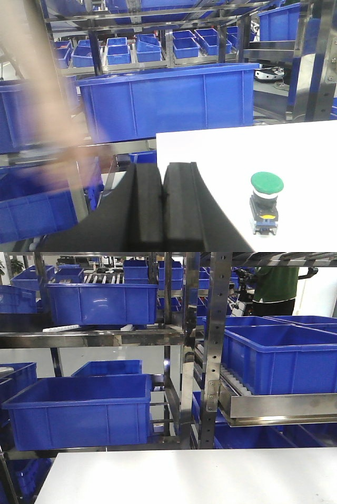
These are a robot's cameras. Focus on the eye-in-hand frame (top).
Assess if the white bench at (x=294, y=152) is at a larger distance from the camera than the surface at (x=226, y=133). Write 1 for yes and 0 for no.
0
Assess if the surface at (x=95, y=120) is at a larger distance from the camera than the surface at (x=307, y=191). Write 1 for yes and 0 for no.
1
Assess if the surface at (x=305, y=47) is at a larger distance from the camera than the surface at (x=198, y=200). Write 1 for yes and 0 for no.
1
